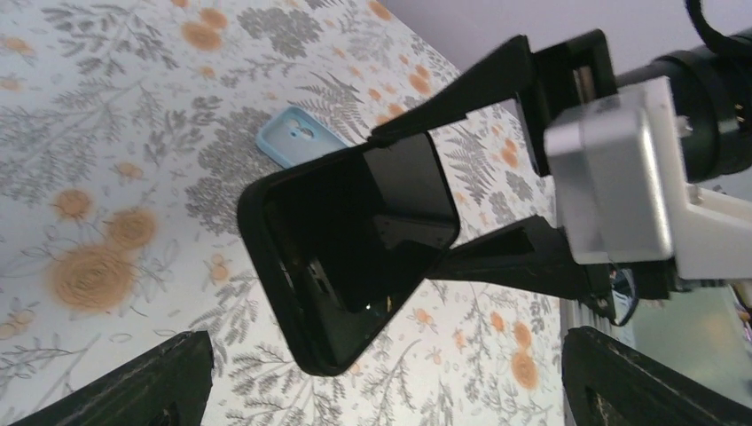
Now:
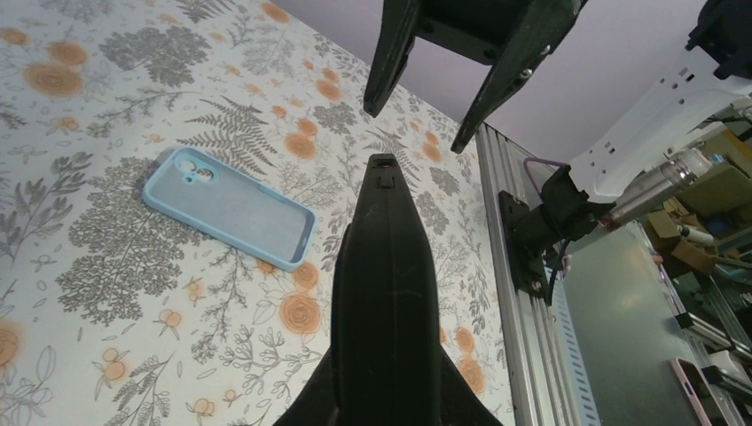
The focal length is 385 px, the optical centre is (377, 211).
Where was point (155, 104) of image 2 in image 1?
[274, 69]
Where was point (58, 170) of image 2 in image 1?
[196, 107]
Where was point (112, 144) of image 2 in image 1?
[237, 94]
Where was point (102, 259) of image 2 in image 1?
[219, 183]
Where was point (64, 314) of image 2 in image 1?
[187, 218]
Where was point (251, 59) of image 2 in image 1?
[355, 46]
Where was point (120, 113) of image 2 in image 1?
[246, 71]
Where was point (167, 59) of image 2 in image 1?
[287, 35]
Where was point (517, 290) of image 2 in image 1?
[580, 304]
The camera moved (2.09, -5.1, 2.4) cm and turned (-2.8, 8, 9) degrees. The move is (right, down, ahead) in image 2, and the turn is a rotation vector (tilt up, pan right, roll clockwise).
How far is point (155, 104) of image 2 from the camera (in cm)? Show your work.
Same point in image 1: (274, 69)
Lens distortion: small
With the camera's turn undone = (274, 69) rotated by (2.8, -8, -9) degrees = (187, 63)
Parallax in y = 63 - 104 = -41 px
Pixels from centre = 63 - 211 = -148 px
Depth = (focal length · move down - pixels from centre · move ahead) / parallax = (385 · (-5.1) - (-148) · 2.4) / (-41) = (-1963.5 - (-355.2)) / (-41) = -1608.3 / (-41) = 39.2 cm
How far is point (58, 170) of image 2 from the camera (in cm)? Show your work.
Same point in image 1: (196, 107)
Lens distortion: small
With the camera's turn undone = (196, 107) rotated by (2.8, -8, -9) degrees = (105, 114)
Parallax in y = 114 - 170 = -56 px
Pixels from centre = 114 - 211 = -97 px
Depth = (focal length · move down - pixels from centre · move ahead) / parallax = (385 · (-5.1) - (-97) · 2.4) / (-56) = (-1963.5 - (-232.8)) / (-56) = -1730.7 / (-56) = 30.9 cm
